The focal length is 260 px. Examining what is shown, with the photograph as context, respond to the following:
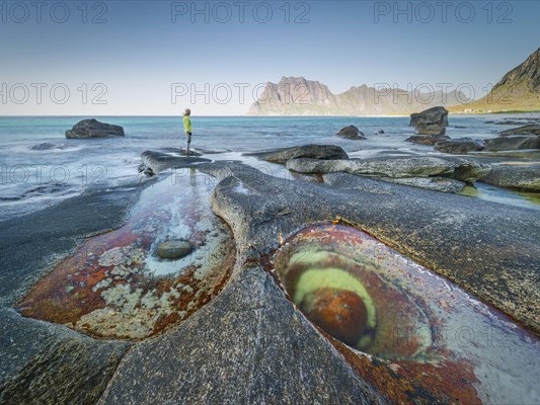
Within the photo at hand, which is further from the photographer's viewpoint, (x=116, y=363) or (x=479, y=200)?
(x=479, y=200)

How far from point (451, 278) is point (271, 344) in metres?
2.38

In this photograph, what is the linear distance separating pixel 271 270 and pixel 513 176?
9.14 metres

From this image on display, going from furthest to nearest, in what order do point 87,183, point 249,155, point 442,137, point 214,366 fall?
point 442,137 > point 249,155 > point 87,183 > point 214,366

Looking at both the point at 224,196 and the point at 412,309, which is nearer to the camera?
the point at 412,309

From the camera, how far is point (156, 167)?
11440mm

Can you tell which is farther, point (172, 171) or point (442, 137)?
point (442, 137)

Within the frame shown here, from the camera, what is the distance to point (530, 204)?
644cm

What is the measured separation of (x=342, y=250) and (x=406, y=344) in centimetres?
145

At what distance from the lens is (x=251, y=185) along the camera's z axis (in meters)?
6.10

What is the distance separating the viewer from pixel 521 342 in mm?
2300

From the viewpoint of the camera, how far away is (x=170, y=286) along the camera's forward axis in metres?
3.51

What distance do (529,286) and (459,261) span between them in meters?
0.65

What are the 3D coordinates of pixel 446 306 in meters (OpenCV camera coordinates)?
(1.83, 1.08, 2.70)

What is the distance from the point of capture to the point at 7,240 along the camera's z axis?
4541mm

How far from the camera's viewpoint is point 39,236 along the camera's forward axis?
184 inches

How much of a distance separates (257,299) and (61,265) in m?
3.27

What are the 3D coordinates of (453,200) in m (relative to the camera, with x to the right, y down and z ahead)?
(4.00, -0.03, 5.69)

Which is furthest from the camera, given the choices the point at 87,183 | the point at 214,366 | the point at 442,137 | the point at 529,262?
the point at 442,137

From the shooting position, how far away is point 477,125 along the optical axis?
151 feet

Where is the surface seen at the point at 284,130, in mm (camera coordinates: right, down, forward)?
(2632, -13394, 48274)

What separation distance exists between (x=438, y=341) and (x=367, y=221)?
2249 millimetres

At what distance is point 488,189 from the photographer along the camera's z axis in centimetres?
784
